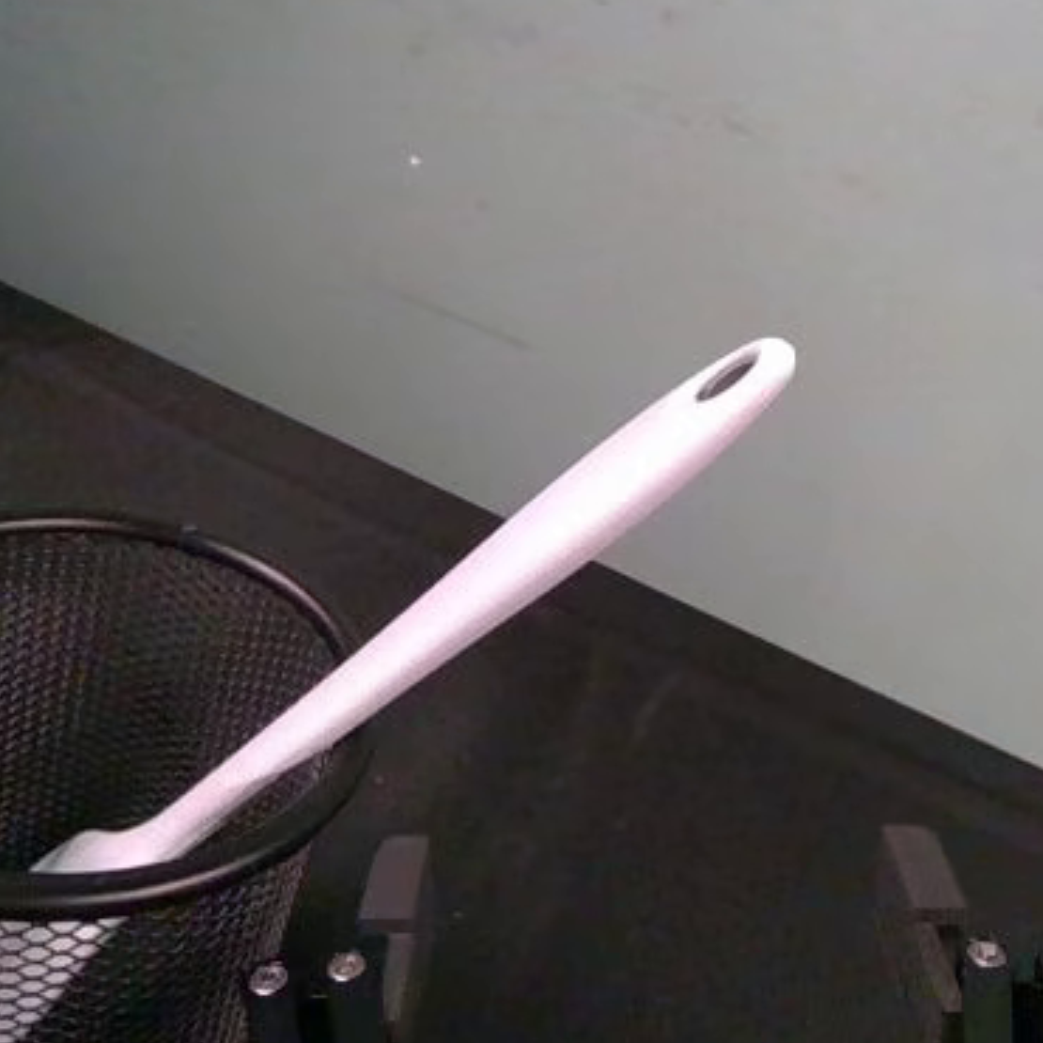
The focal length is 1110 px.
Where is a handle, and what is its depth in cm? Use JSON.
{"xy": [627, 477], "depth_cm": 16.1}
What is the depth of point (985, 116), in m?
0.62
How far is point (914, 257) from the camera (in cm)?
66.1
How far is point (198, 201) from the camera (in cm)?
79.5
